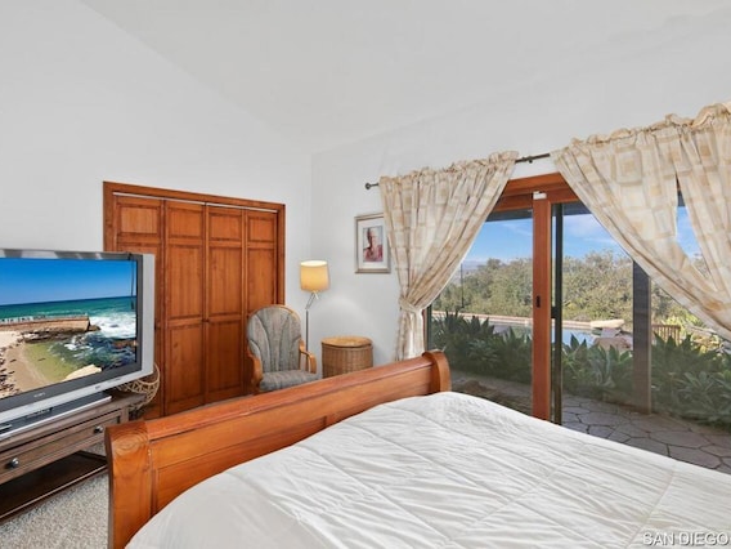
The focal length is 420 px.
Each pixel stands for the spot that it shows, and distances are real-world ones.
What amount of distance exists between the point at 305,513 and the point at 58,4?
12.2ft

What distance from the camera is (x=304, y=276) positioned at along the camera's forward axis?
412cm

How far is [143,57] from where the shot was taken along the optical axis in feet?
11.1

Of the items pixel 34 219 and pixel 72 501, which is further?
pixel 34 219

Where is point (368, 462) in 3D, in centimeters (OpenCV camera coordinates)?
(1, 62, 138)

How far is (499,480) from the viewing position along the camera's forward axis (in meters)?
1.29

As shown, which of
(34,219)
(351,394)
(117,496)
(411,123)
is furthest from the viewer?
(411,123)

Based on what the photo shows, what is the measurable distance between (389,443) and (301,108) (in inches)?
126

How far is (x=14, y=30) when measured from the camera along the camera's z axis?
2719 millimetres

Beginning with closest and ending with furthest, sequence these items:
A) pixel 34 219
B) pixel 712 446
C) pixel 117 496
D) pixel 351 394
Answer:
pixel 117 496, pixel 351 394, pixel 712 446, pixel 34 219

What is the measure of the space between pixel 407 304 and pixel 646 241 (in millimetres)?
1767

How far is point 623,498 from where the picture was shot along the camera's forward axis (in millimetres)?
1197

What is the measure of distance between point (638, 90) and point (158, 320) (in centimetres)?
386

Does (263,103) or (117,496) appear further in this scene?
(263,103)

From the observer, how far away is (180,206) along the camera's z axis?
3689 millimetres

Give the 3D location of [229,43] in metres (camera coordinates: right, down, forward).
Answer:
(-1.02, -1.74, 3.13)

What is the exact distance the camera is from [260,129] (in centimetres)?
419

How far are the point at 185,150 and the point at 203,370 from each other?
6.59 ft

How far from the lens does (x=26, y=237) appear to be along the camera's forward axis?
9.15ft

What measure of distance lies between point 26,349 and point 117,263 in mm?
717

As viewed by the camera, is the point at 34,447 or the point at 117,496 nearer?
the point at 117,496

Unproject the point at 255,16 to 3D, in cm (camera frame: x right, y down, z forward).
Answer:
(-74, -174, 280)

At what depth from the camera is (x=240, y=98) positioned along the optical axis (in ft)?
12.7
